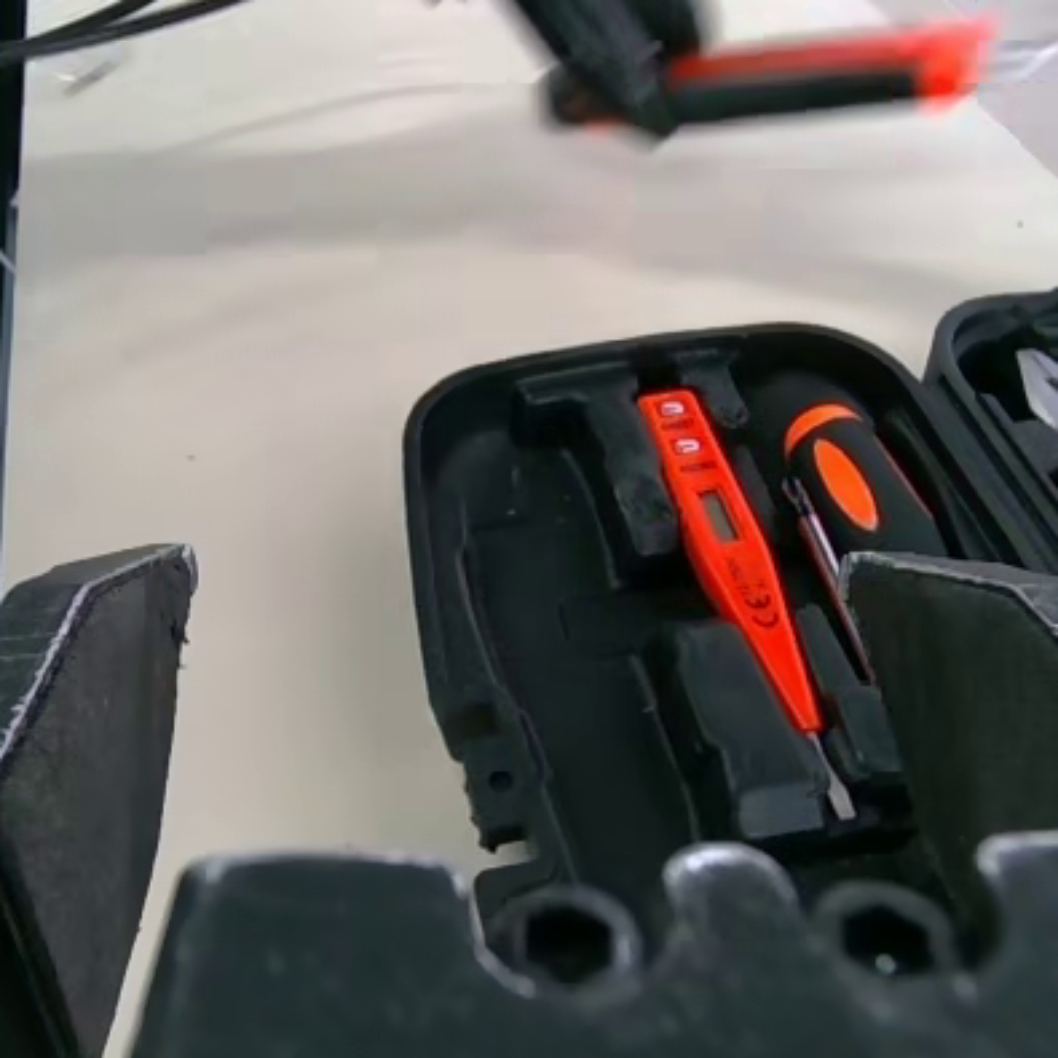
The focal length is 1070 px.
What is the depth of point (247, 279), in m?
0.358
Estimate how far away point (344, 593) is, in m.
0.273
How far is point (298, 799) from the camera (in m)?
0.236
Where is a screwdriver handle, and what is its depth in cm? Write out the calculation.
Location: (871, 507)
Edges: (808, 497), (888, 452)
Span in pixels = sqrt((888 - 808)**2 + (497 - 452)**2) = 92 px
Real span ~ 2.4 cm
Distance from the camera = focal length * real span / span in pixels = 1070 * 2.4 / 92 = 27.9 cm
